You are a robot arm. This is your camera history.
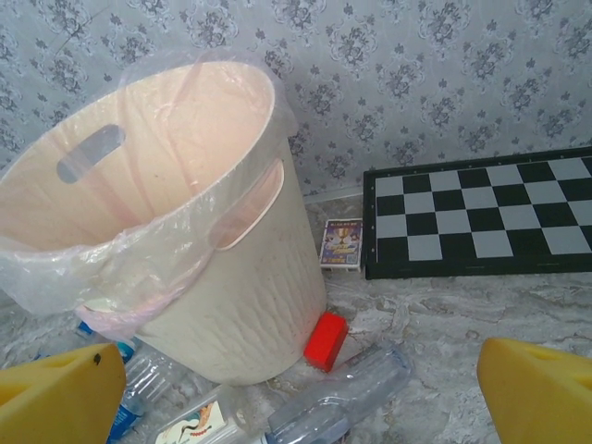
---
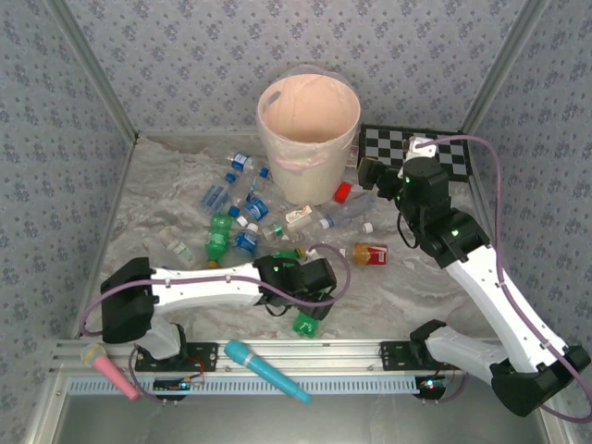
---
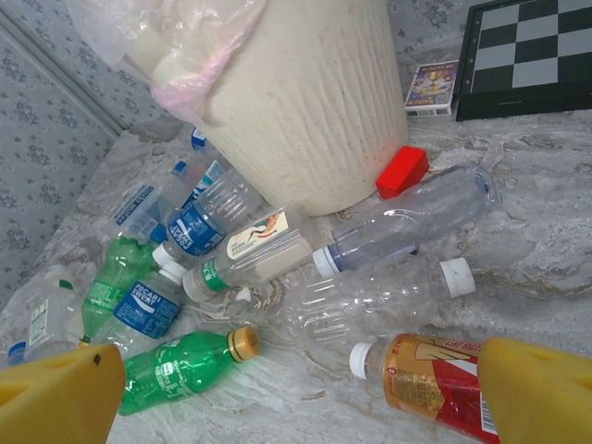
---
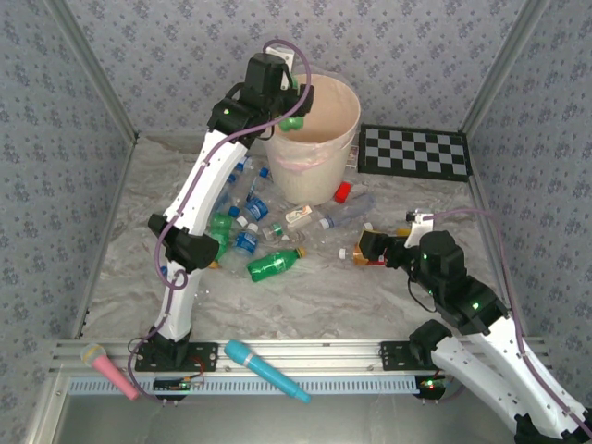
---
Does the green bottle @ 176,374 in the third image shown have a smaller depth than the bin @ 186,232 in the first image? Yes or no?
No.
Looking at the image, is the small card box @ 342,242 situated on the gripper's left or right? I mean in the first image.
Right.
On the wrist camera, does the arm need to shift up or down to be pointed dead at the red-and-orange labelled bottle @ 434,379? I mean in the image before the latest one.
Down.
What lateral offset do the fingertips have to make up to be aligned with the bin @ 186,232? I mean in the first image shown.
Left 0.071 m.
